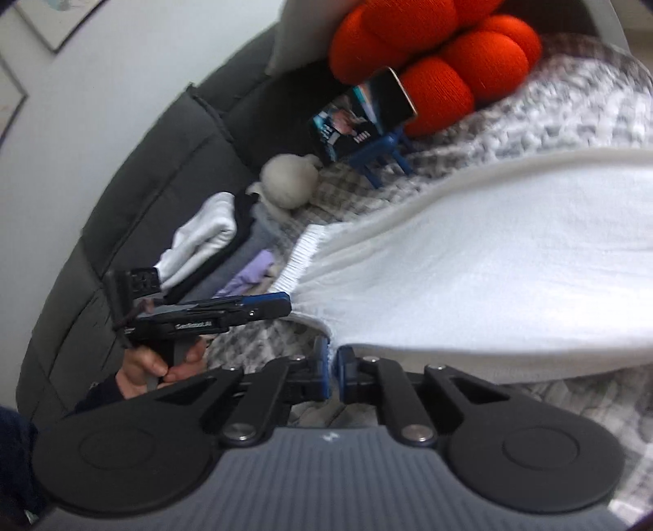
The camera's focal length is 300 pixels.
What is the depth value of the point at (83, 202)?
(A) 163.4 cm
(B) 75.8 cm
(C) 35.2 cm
B
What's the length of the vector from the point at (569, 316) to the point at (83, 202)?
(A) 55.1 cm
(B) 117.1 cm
B
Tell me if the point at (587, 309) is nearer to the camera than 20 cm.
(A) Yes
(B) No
A
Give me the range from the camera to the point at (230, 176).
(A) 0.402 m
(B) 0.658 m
B
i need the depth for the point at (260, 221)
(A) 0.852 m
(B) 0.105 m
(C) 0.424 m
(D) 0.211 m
C
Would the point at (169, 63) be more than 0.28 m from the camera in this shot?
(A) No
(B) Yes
B
